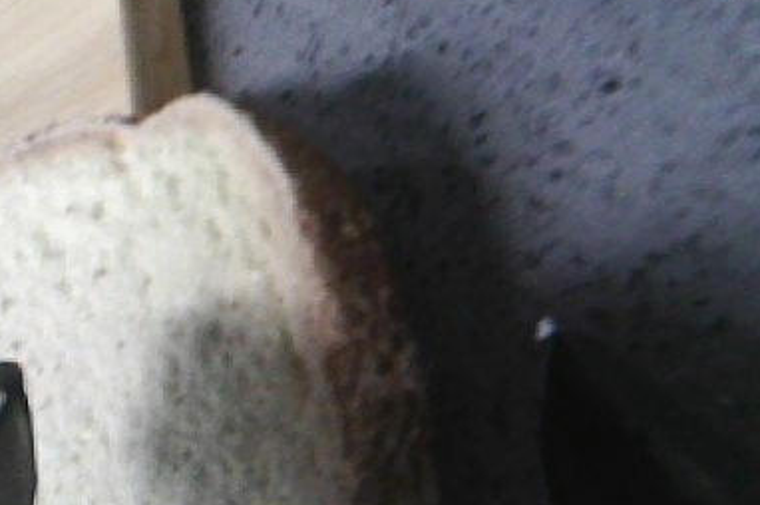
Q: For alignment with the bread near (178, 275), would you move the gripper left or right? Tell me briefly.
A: From what I can see, left.
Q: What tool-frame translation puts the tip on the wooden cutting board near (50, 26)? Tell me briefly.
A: 49 mm to the left, 25 mm up and 96 mm forward, relative to the hand.
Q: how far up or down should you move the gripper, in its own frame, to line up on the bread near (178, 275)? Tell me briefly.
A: Moving 7 mm up aligns it.
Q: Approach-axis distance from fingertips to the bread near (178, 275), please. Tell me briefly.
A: Looks like 23 mm.
